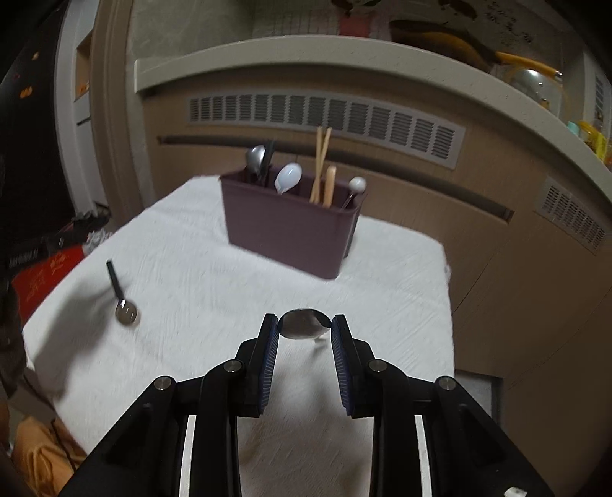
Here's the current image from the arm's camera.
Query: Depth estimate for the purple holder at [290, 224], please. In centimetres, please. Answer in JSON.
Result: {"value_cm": 27.5}
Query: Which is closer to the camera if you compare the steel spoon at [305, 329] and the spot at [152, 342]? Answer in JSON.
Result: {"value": "steel spoon at [305, 329]"}
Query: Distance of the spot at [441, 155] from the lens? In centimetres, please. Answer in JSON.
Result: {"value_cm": 31.5}
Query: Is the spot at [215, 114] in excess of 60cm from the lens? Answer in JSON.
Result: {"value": false}
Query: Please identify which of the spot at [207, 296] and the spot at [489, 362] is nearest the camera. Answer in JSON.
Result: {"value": "spot at [207, 296]"}
